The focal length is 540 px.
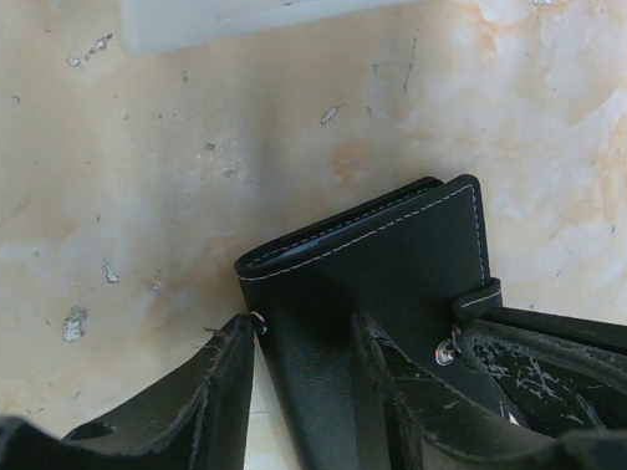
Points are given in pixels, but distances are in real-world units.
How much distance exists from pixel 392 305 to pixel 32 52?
110 millimetres

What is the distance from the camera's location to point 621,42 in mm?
200

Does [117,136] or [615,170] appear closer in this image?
[117,136]

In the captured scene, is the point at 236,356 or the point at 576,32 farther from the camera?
the point at 576,32

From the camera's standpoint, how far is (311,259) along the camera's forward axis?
0.142 metres

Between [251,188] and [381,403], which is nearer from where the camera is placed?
[381,403]

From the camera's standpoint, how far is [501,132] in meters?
0.182

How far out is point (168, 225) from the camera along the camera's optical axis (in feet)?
0.444

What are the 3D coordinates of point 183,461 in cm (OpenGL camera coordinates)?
(-1.6, -2.7, -6.3)

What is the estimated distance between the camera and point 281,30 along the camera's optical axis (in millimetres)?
138

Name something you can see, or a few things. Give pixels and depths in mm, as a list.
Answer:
- card holder (385, 271): 153 mm

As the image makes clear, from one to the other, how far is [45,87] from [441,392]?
102mm

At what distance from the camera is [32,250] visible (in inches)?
4.78

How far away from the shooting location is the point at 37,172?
0.118 meters

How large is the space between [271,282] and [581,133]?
0.135m

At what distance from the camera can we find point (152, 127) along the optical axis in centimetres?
12.8

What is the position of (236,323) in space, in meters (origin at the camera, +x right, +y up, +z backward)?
(-0.019, -0.022, -0.133)

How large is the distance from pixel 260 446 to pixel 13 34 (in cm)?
12.9
